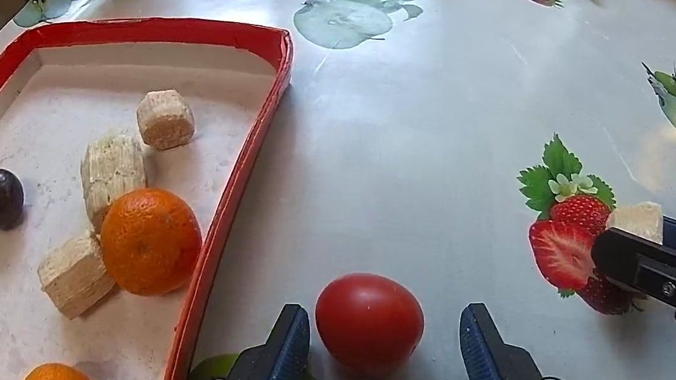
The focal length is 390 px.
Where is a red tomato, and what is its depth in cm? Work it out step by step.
Pixel: (369, 322)
Edge pixels: (322, 291), (412, 351)
Size in the image = √((412 - 322)² + (351 - 291)²) = 108 px
Real size ≈ 3.2 cm
Depth = focal length × real size / size in the image = 390 × 3.2 / 108 = 11.6 cm
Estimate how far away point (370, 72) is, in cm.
19.9
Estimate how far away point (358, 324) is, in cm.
10.8
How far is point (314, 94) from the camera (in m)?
0.186
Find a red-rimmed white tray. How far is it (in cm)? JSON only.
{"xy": [63, 84], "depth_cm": 16.9}
